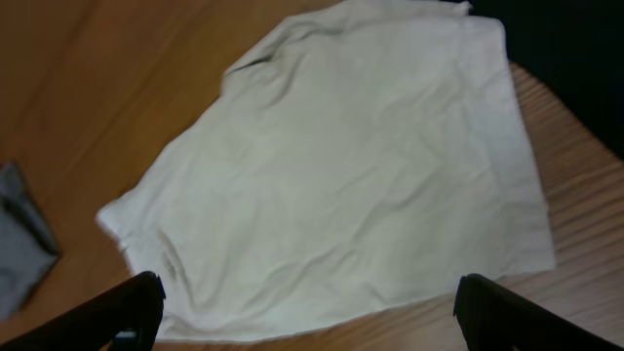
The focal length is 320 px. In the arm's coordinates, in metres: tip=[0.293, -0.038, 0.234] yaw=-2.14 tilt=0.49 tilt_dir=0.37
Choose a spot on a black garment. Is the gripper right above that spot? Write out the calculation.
Black garment: pixel (564, 32)
Where the gripper would land: (407, 177)
Offset right in the picture ≈ 0.115 m
Offset up in the picture ≈ 0.125 m
Picture right, in the arm's axes = (cos(yaw), sin(yaw)) = (cos(-2.14), sin(-2.14)) = (-0.539, -0.842)
Picture up, in the arm's axes = (-sin(yaw), cos(yaw)) = (0.842, -0.539)
Move = offset right * picture right + offset up * picture up = 0.115 * (-0.539, -0.842) + 0.125 * (0.842, -0.539) = (0.043, -0.164) m
New position = tip + move = (0.293, -0.038) + (0.043, -0.164) = (0.336, -0.202) m
Length of the move = sqrt(0.043^2 + (-0.164)^2) = 0.170 m
Lined up (within 0.02 m)? 0.170 >= 0.02, so no
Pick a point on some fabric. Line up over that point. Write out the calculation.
Fabric: pixel (343, 190)
Where the gripper would land: (407, 177)
Offset right in the picture ≈ -0.066 m
Offset up in the picture ≈ -0.019 m
Picture right, in the arm's axes = (cos(yaw), sin(yaw)) = (cos(-2.14), sin(-2.14)) = (-0.539, -0.842)
Picture up, in the arm's axes = (-sin(yaw), cos(yaw)) = (0.842, -0.539)
Move = offset right * picture right + offset up * picture up = -0.066 * (-0.539, -0.842) + (-0.019) * (0.842, -0.539) = (0.020, 0.066) m
New position = tip + move = (0.293, -0.038) + (0.020, 0.066) = (0.313, 0.028) m
Length of the move = sqrt(0.020^2 + 0.066^2) = 0.069 m
Lined up to begin with (within 0.02 m)? 0.069 >= 0.02, so no
